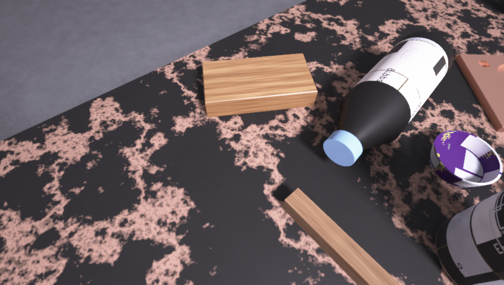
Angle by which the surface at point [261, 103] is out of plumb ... 0°
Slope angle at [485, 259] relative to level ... 90°
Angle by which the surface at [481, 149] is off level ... 72°
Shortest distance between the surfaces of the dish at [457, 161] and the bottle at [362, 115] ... 0.028m
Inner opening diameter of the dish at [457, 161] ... 0.054m
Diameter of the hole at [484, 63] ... 0.013m
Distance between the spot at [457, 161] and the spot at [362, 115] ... 0.114m
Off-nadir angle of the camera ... 34°
